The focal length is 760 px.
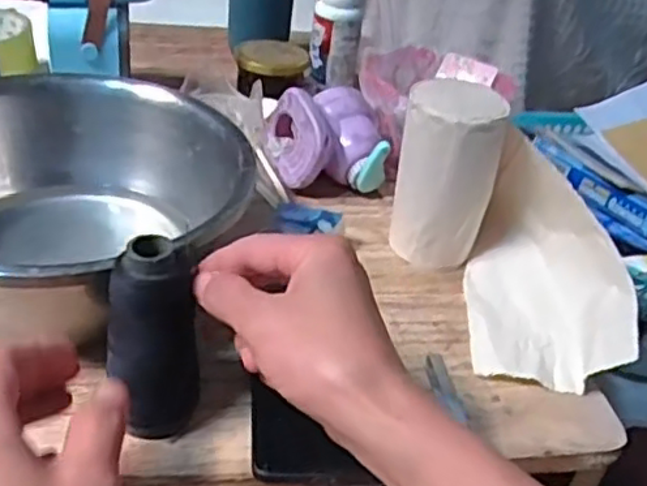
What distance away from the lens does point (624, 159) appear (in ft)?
2.44

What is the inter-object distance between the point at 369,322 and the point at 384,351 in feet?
0.05

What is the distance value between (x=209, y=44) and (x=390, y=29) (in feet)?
0.92

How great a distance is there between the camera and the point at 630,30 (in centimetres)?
100.2

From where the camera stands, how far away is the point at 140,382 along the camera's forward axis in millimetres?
376

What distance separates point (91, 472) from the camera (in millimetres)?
255

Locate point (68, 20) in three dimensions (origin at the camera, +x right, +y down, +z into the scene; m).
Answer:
(-0.215, -0.188, 0.639)

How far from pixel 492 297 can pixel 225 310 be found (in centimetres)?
25.2

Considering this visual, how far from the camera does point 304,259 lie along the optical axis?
0.33 metres

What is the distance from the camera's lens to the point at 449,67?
705 millimetres

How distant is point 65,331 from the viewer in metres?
0.41

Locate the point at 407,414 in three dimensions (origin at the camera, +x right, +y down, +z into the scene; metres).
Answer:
(0.032, 0.065, 0.286)

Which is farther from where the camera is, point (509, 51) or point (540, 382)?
point (509, 51)

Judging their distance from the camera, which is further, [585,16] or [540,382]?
[585,16]

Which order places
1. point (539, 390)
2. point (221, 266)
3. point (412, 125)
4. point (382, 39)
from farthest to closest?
point (382, 39) → point (412, 125) → point (539, 390) → point (221, 266)

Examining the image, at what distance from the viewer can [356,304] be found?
318 mm

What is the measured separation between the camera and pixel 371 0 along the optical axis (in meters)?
1.00

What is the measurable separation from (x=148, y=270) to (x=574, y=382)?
27.1 centimetres

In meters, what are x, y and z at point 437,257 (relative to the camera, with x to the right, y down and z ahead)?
(0.082, 0.010, 0.550)

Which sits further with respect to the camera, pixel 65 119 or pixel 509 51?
pixel 509 51

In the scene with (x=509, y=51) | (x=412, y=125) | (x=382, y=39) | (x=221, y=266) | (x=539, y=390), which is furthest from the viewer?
(x=382, y=39)

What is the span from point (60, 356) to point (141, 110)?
0.23 metres

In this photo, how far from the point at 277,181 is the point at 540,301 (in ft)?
0.72
